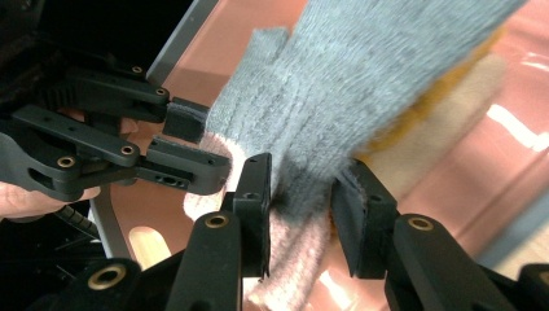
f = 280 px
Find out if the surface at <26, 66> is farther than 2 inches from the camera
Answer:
Yes.
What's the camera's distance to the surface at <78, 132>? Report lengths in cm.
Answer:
11.7 centimetres.
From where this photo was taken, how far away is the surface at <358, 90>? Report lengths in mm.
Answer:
116 millimetres.
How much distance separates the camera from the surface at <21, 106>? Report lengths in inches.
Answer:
4.7 inches.
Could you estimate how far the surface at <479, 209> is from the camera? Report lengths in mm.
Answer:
144 millimetres.
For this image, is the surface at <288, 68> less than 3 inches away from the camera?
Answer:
No.
